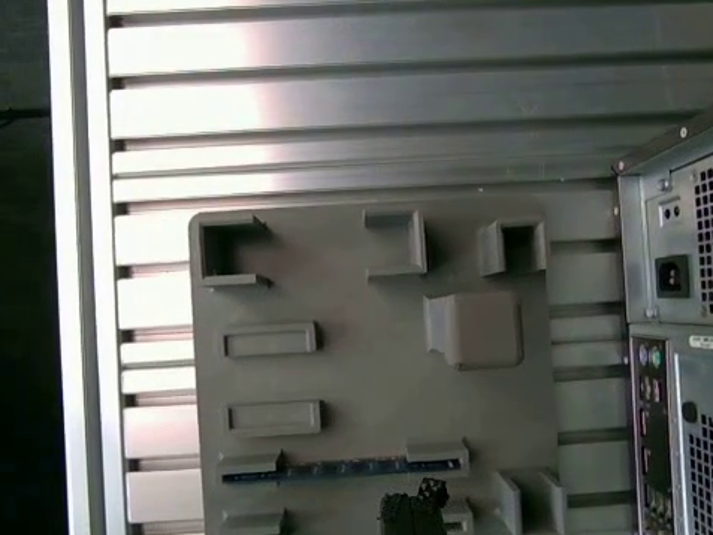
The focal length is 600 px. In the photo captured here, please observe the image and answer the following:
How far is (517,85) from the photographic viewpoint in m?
0.378

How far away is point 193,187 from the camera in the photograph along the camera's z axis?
14.81 inches

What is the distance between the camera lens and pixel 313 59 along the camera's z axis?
1.247 feet

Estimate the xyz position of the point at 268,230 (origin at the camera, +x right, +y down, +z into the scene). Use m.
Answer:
(-0.054, -0.022, 0.368)

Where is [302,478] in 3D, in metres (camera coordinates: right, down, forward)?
(-0.032, 0.125, 0.345)

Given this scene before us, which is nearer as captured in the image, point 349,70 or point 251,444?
point 251,444

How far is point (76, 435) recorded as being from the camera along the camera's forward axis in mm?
364

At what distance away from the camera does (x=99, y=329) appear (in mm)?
370

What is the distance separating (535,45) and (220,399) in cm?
29.8

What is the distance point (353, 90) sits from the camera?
0.379 m

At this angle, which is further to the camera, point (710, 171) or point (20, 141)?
point (20, 141)

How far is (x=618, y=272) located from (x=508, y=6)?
0.184 meters

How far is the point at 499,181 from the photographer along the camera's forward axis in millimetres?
374

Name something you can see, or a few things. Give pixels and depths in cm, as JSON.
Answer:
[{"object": "single gray holder plate", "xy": [347, 371], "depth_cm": 35.9}]

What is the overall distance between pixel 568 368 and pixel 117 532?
0.978ft

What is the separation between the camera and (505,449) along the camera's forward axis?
35.6 centimetres

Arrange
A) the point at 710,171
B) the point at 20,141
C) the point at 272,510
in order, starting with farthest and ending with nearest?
1. the point at 20,141
2. the point at 272,510
3. the point at 710,171

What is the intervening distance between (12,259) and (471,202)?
113.6 cm
